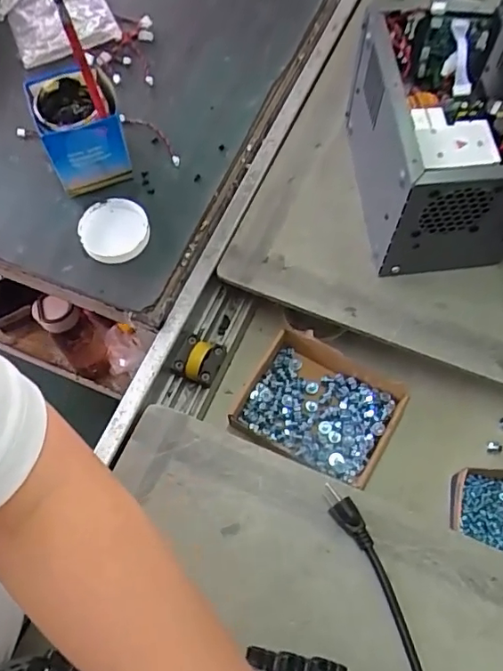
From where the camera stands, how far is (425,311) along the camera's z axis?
0.619m

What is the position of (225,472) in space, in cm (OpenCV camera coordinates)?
(-2.7, 14.6, 54.6)

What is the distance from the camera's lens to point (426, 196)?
53.3cm

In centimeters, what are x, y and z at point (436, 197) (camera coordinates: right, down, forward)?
(17.8, -13.2, 53.4)

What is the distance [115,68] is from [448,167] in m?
0.516

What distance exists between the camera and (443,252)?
2.037 feet

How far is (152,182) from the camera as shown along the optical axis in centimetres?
72.0

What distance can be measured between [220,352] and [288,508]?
0.204 m

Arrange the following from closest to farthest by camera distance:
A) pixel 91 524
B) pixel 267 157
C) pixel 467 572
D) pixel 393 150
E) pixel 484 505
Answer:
pixel 91 524
pixel 467 572
pixel 484 505
pixel 393 150
pixel 267 157

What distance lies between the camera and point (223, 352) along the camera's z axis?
2.100 ft

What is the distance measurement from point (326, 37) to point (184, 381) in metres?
0.568

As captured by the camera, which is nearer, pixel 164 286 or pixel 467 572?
pixel 467 572

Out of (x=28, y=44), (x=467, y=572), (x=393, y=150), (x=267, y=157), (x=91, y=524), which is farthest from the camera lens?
(x=28, y=44)

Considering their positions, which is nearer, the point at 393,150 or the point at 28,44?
the point at 393,150

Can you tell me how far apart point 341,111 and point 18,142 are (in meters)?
0.447

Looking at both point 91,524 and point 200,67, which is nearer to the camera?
point 91,524

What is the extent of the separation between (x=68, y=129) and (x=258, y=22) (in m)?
0.480

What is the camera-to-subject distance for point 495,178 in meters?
0.527

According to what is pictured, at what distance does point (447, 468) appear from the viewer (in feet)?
2.045

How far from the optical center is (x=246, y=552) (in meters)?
0.516

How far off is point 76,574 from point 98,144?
54.3cm

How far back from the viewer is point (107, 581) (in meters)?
0.237

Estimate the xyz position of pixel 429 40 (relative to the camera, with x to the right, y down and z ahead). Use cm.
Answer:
(20.4, -33.7, 65.5)
